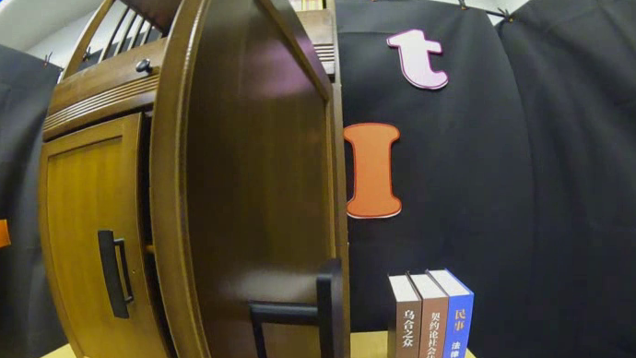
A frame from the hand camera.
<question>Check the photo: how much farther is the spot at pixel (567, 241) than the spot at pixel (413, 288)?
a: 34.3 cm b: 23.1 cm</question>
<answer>b</answer>
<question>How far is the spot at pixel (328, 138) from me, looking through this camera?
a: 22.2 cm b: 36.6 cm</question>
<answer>b</answer>
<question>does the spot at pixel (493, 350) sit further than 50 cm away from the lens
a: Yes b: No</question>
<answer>a</answer>
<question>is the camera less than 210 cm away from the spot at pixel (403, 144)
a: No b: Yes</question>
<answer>b</answer>
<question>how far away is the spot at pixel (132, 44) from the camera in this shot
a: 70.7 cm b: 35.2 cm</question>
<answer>a</answer>
